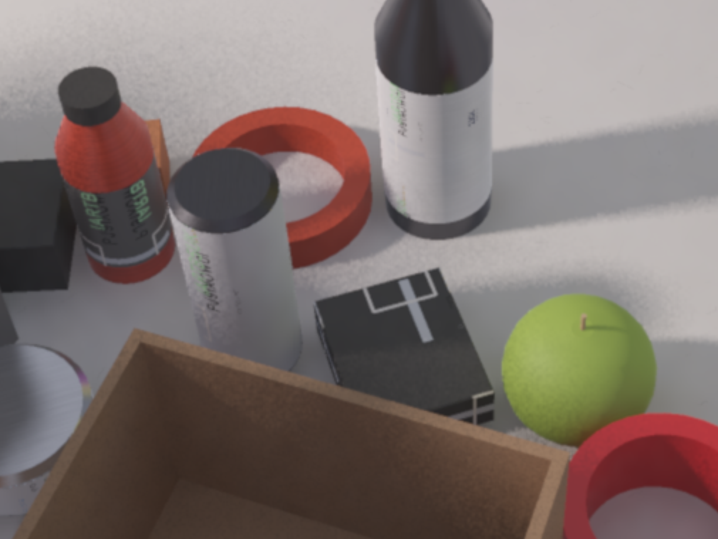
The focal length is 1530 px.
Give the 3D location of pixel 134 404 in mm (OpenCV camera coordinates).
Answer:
(-101, 60, 688)

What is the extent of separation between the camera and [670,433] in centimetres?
71.5

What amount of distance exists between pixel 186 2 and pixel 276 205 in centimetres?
32.6

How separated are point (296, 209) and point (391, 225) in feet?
0.185

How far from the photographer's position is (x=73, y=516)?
0.656 metres

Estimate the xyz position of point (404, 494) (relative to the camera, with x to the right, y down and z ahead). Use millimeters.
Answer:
(21, 102, 695)

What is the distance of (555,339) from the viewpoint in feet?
2.385

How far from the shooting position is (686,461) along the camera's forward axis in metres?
0.728

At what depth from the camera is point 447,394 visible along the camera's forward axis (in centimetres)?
76.0

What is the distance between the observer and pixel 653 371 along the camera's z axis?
737mm

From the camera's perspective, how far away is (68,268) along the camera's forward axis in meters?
0.853

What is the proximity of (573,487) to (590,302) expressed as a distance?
0.094 m

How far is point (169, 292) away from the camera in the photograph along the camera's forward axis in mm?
845

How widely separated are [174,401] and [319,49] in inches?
12.88

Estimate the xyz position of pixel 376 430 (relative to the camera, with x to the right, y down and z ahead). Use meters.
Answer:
(0.007, 0.069, 0.660)

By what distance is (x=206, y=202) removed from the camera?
2.316ft

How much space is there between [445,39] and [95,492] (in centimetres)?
27.3

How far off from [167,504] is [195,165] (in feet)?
0.558
